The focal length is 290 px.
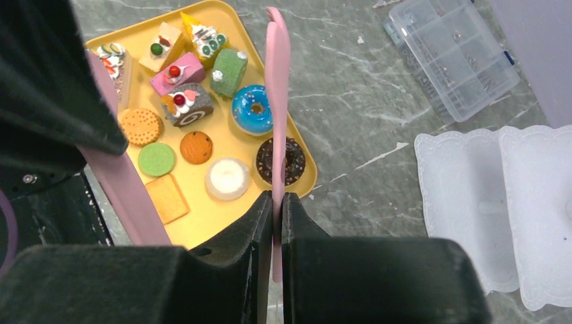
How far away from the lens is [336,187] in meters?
0.423

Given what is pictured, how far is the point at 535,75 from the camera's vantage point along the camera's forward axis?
1.671 ft

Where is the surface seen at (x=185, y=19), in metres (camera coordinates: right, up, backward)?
(-0.138, 0.185, -0.381)

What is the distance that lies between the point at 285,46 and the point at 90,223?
0.367m

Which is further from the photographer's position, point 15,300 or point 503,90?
point 503,90

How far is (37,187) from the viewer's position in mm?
346

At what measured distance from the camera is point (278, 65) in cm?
11.2

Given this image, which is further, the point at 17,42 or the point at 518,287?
the point at 518,287

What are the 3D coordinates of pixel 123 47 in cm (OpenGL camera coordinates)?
(-20.9, 14.1, -36.1)

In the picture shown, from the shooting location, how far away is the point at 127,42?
0.391 meters

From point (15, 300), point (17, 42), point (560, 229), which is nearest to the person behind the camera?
point (15, 300)

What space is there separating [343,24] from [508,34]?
1.026ft

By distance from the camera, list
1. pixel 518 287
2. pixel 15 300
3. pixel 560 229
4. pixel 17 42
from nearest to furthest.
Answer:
1. pixel 15 300
2. pixel 17 42
3. pixel 560 229
4. pixel 518 287

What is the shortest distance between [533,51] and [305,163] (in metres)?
0.454

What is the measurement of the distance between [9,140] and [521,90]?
662 mm

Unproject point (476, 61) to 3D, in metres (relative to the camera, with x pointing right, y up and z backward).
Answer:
(0.289, 0.154, -0.452)

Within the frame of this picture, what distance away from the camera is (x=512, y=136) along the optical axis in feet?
1.069

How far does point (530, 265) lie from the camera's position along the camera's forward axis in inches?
12.26

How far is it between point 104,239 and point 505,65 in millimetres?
630

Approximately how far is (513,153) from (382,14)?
0.296m

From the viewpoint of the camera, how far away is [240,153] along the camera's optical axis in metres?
0.401

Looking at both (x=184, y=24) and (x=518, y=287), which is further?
(x=518, y=287)

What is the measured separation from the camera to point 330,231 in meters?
0.414
